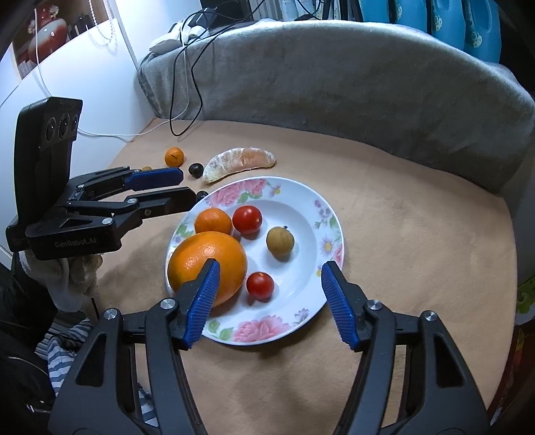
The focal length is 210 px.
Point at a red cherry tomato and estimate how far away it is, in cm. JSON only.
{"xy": [247, 216], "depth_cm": 21.3}
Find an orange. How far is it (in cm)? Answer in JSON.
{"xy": [212, 219], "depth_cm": 20.3}
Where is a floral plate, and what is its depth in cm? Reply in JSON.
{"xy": [244, 321], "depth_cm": 15.6}
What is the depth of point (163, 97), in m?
0.431
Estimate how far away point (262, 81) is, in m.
0.291
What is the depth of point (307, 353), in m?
0.141
